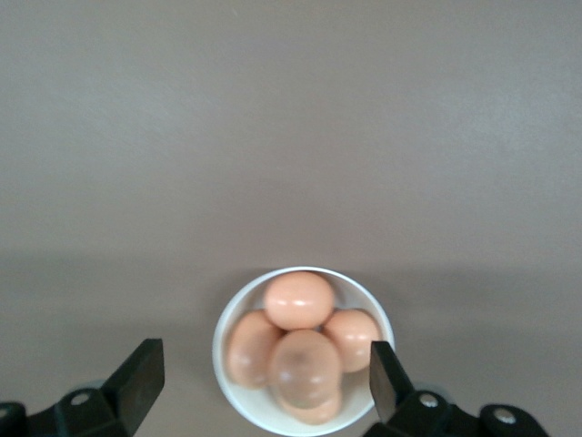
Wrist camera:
is it lined up with the bowl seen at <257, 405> within 5 centimetres or not
Return JSON.
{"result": false}

Tell me the distance from the camera to the brown egg seen at <297, 296>. Use cm. Return JSON.
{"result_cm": 22.9}

If the end effector should aim straight at the brown egg seen at <297, 296>, what in-plane move is needed? Use cm. Return JSON. Count right and down as positive.
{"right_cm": 1.4, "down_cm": -0.3}

How far to go forward till I'm level with the bowl? Use cm. Return JSON.
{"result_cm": 7.1}

